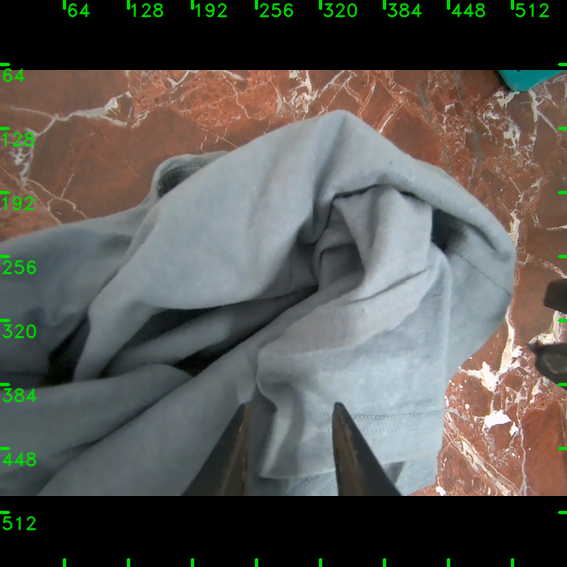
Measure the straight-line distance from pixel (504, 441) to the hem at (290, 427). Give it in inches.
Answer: Pixel (504, 441) and the hem at (290, 427) are 8.5 in apart.
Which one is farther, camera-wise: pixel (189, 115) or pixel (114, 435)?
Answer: For pixel (189, 115) versus pixel (114, 435), the deeper object is pixel (189, 115).
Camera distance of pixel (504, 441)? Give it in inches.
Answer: The distance from the camera to pixel (504, 441) comes out to 7.6 in.
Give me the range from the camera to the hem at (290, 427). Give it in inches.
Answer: In this image, the depth of the hem at (290, 427) is roughly 3.9 in.
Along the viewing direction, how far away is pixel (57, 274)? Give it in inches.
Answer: The estimated depth of pixel (57, 274) from the camera is 4.0 in.
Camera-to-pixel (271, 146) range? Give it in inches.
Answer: Measured from the camera, pixel (271, 146) is 4.4 in away.
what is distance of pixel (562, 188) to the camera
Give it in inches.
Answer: The distance between the lens and pixel (562, 188) is 9.6 in.
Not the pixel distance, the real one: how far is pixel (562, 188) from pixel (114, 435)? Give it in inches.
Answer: As the crow flies, pixel (562, 188) to pixel (114, 435) is 16.5 in.
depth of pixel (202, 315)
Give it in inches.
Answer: From the viewpoint of this photo, pixel (202, 315) is 4.4 in away.
